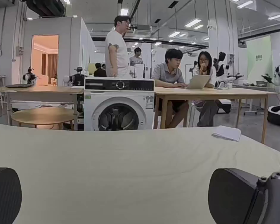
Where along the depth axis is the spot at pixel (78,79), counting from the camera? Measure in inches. 100.6
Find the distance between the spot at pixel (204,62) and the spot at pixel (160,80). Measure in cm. 68.9
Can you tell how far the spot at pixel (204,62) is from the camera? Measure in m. 2.177
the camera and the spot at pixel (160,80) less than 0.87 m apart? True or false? false
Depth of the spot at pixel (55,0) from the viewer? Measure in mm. 4019
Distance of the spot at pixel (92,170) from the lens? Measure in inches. 19.8
